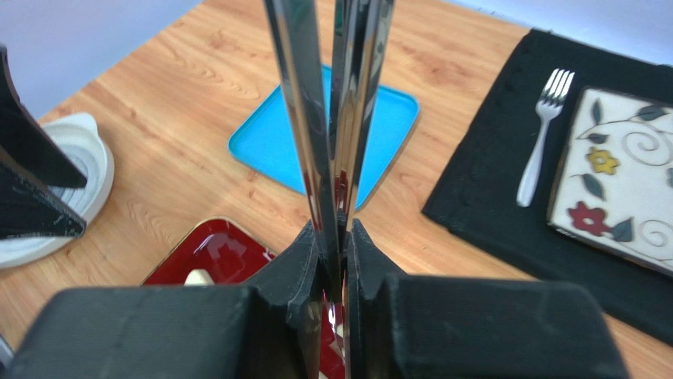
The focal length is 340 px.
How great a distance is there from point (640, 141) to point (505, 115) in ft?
0.46

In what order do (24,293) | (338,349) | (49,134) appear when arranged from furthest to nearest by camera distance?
(49,134)
(24,293)
(338,349)

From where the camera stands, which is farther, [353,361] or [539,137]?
[539,137]

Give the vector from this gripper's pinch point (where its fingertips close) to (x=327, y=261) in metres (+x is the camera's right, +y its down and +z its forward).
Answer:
(-0.001, 0.005, -0.047)

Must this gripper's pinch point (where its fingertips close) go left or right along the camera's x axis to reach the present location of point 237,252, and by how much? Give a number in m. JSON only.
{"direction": "left", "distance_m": 0.098}

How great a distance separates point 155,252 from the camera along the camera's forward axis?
0.36m

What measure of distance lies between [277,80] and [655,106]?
1.527 feet

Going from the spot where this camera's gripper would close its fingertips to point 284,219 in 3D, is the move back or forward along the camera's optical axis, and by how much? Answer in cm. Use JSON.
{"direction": "forward", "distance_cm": 22.3}

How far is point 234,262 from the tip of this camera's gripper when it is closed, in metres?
0.23

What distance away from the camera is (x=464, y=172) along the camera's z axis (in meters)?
0.38

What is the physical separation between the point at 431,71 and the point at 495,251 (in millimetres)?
265

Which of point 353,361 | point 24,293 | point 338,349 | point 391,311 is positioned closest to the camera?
point 391,311

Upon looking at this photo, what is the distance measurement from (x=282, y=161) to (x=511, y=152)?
26.6 cm

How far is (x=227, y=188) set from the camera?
398mm

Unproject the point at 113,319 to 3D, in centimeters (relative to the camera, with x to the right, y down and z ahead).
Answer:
(-2.1, 1.2, 3.2)

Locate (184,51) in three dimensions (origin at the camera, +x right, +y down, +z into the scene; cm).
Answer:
(-23.1, -21.3, 52.6)

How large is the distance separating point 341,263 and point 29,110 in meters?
0.62

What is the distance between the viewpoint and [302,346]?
0.193 ft

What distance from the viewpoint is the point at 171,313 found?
32mm

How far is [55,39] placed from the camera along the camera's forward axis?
48.8 centimetres

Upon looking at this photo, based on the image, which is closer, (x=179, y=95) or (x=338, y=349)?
(x=338, y=349)

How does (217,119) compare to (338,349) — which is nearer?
(338,349)

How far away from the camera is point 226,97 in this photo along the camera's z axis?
0.47 metres

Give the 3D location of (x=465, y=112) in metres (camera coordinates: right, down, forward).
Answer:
(0.170, -0.096, 0.430)

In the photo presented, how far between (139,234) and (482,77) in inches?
18.63

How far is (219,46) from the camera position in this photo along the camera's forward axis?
52.8 centimetres

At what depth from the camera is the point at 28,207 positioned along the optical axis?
0.22 m
